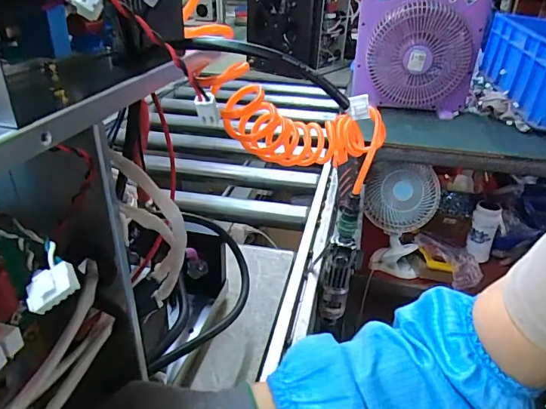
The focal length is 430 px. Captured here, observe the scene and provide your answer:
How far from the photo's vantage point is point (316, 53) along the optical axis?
166.1 cm

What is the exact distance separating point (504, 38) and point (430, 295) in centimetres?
126.0

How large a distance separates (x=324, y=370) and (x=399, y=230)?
0.903m

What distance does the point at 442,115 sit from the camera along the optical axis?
45.95 inches

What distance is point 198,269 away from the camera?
0.556 m

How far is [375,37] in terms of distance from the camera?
42.10 inches

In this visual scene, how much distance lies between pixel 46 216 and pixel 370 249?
1.073 meters

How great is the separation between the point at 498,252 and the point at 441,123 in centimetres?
43.6

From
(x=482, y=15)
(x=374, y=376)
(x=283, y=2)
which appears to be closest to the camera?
(x=374, y=376)

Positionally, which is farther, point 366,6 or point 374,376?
point 366,6

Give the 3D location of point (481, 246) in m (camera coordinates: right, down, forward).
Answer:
(0.601, 0.121, 1.225)

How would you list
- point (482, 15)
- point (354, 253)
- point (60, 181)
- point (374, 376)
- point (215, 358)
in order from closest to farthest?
point (60, 181), point (374, 376), point (215, 358), point (354, 253), point (482, 15)

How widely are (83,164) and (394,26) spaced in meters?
0.978

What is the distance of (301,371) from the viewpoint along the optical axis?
0.327m

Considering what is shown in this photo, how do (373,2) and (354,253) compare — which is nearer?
(354,253)

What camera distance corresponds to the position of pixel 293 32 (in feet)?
5.024

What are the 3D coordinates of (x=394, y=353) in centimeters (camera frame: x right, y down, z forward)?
(9.6, 11.8, 33.6)

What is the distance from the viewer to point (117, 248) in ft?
1.018

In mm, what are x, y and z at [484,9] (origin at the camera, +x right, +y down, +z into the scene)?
(520, -479, 1043)

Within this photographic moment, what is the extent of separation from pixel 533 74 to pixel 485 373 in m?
1.017

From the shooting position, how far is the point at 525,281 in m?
0.281

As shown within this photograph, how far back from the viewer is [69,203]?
278mm
